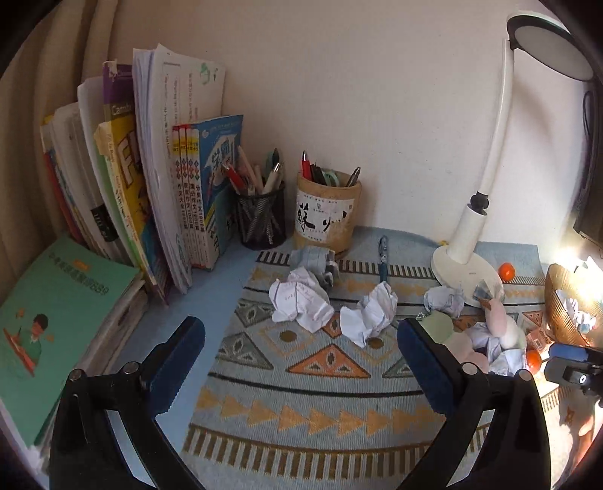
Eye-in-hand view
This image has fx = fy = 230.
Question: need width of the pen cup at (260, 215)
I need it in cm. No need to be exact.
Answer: approx. 8 centimeters

